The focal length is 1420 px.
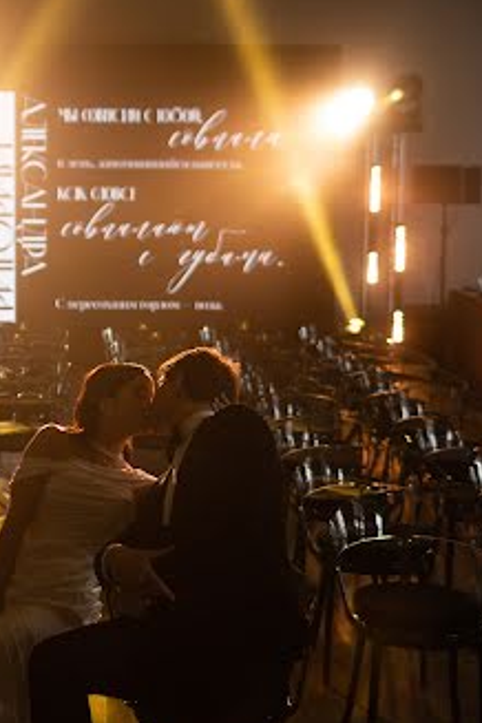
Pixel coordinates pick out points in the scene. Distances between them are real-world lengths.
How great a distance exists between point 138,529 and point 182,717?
564 mm

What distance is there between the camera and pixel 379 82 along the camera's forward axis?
15.2 metres

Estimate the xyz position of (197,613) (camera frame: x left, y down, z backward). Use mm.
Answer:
(101, 589, -3314)

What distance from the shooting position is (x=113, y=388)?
3753mm

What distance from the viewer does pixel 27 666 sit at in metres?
3.48

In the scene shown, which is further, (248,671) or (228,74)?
(228,74)

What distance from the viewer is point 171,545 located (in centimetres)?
352

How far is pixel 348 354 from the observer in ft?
36.5

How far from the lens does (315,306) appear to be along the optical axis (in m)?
15.4

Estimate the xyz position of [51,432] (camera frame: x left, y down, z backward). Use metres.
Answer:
(0.50, 0.19, -3.75)

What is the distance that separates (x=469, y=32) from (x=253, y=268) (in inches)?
134

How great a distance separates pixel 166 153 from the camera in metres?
15.1

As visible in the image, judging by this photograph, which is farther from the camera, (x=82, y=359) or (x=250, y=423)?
(x=82, y=359)

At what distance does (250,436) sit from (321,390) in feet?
18.8

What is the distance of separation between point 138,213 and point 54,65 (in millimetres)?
1767

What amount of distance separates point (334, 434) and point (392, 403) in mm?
529

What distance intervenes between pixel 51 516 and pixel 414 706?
1912 mm

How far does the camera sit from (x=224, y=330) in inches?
580

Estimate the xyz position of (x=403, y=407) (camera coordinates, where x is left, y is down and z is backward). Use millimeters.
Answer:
(-911, 262, -8048)

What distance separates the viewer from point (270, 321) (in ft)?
50.1

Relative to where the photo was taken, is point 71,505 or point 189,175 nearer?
point 71,505
